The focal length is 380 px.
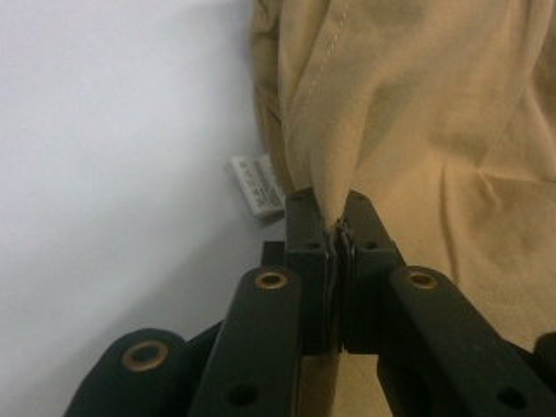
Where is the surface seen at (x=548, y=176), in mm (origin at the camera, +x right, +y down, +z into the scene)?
(135, -16, 183)

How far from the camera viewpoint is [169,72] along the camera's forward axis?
0.554 feet

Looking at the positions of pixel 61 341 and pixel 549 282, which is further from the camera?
pixel 549 282

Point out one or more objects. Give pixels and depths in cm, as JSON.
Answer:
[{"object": "white label", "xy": [258, 185], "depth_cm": 15.1}, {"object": "tan cloth", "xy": [483, 131], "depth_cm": 18.0}]

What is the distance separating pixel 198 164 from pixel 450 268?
0.11 m

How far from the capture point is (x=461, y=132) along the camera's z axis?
0.18 meters

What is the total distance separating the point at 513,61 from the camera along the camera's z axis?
0.596 feet

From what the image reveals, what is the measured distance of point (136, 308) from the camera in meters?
0.12

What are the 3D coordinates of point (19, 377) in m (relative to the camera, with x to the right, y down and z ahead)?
(-0.075, 0.049, 0.111)

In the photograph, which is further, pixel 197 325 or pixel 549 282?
pixel 549 282

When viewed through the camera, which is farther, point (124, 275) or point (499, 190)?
point (499, 190)

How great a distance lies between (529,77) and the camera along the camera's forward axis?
0.19m

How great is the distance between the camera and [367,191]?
15.4cm

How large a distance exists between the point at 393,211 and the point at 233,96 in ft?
0.28

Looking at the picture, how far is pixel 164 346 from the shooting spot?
0.203ft

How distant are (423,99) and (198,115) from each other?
0.305 ft

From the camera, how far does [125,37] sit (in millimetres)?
174
